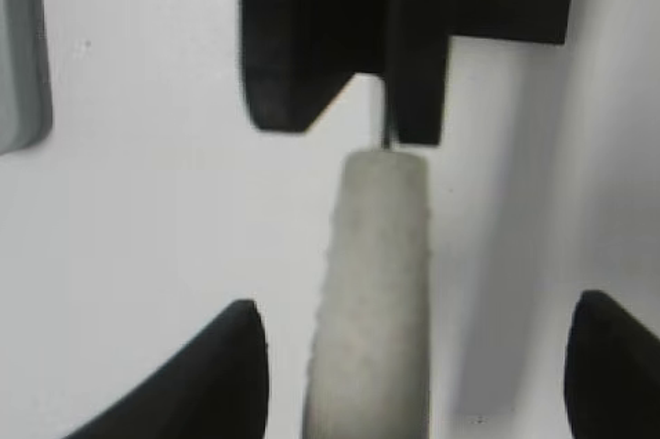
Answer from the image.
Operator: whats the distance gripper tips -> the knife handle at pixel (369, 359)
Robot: Close to 1.7 inches.
